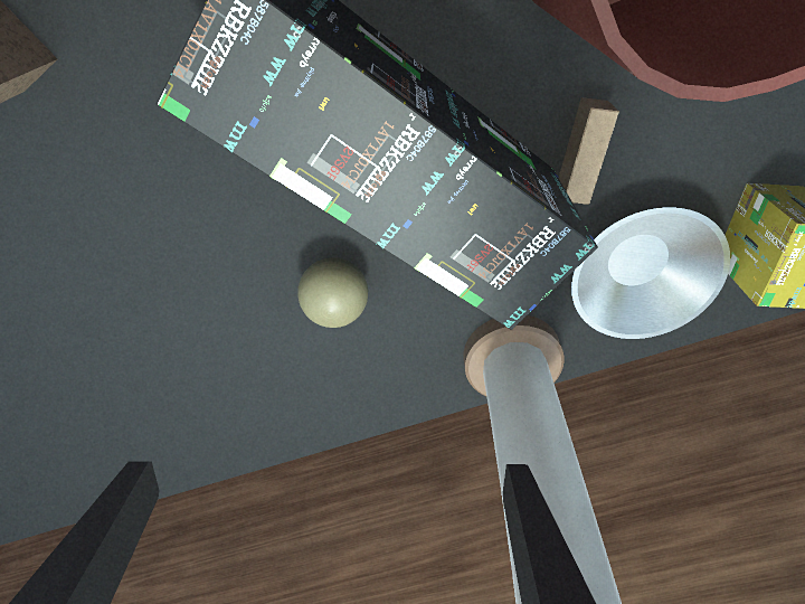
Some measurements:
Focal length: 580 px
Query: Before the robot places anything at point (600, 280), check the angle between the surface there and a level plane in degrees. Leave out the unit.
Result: 39
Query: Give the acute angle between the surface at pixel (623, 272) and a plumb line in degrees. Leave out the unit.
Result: 90
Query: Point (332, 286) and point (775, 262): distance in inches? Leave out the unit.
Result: 12.5
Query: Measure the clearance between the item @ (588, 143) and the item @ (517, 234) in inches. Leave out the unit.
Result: 0.2
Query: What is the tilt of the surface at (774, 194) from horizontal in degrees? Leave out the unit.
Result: 90
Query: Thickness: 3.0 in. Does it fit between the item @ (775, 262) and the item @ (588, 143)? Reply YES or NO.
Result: YES
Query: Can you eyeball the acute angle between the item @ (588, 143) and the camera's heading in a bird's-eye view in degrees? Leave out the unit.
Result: 6
